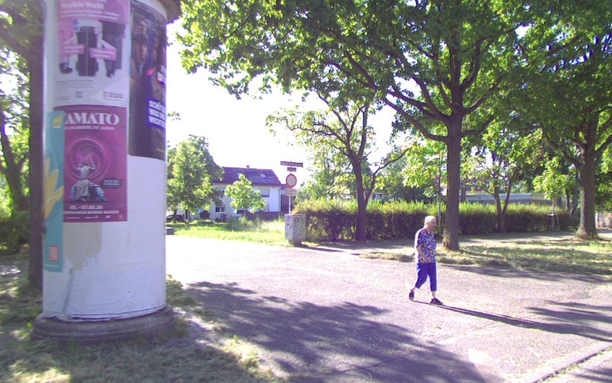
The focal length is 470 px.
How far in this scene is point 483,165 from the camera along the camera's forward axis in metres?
29.9

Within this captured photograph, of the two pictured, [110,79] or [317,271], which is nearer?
[110,79]

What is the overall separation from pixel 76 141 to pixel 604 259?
45.0 ft

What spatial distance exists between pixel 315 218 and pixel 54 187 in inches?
654

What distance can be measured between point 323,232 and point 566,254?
10.7m

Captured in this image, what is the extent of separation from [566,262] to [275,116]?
13.2 meters

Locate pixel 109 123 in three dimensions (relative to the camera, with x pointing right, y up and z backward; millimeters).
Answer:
(-2125, 708, -5093)

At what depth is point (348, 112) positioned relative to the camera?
79.1 ft

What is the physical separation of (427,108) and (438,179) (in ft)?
40.5

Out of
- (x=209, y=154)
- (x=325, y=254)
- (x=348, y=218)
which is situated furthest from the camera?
(x=209, y=154)

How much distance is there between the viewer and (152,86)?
541 centimetres

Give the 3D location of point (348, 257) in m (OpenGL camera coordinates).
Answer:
(1.35, -2.01, -14.81)

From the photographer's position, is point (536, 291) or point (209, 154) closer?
point (536, 291)

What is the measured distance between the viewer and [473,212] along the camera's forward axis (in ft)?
95.9

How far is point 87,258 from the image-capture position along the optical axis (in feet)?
16.3

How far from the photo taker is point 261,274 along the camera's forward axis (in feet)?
35.2

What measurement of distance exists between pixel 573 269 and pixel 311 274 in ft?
22.0

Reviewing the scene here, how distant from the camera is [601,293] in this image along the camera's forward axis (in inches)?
353

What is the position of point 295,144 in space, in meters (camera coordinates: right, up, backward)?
(-0.49, 2.22, -22.87)

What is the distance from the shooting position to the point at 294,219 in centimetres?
1937

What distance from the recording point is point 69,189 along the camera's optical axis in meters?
4.99

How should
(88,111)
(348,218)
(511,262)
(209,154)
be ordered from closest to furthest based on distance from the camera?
(88,111), (511,262), (348,218), (209,154)

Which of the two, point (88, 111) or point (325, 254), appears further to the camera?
point (325, 254)
